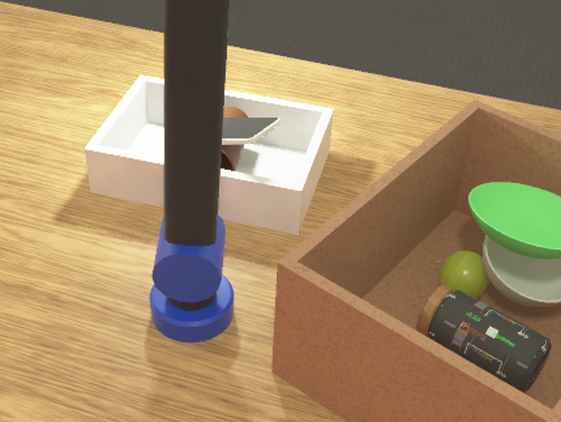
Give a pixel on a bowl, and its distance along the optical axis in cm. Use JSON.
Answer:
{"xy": [531, 220], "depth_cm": 99.0}

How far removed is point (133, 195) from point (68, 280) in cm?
16.9

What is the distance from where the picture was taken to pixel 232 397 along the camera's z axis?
2.921ft

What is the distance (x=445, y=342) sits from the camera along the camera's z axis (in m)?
0.915

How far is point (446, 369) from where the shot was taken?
726 millimetres

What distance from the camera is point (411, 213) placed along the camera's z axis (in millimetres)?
1015

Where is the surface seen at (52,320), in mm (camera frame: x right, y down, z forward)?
(-269, 129, 964)

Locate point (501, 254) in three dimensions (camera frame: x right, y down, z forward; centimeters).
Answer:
(27.1, 5.3, 100.9)

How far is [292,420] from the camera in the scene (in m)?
0.871

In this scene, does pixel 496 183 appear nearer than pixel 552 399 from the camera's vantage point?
No

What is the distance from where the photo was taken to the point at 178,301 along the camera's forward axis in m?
0.933

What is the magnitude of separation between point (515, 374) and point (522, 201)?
229 mm

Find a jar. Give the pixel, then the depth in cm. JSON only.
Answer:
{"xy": [484, 336], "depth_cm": 88.9}

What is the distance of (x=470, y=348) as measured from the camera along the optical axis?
896mm

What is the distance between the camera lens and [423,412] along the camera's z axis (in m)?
0.778

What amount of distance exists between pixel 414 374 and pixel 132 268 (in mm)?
425

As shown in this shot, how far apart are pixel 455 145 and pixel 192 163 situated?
385 millimetres
